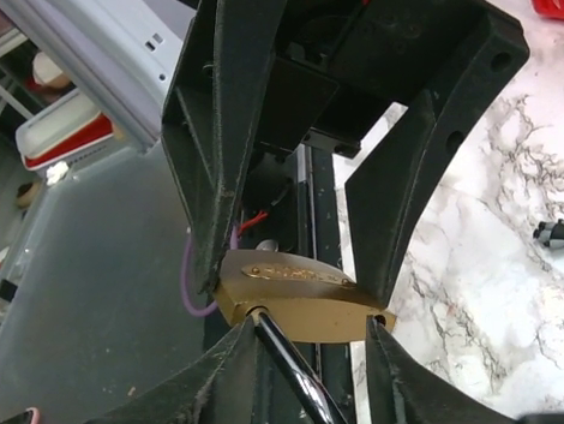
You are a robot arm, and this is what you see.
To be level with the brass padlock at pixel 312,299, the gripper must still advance 0.6 inches.
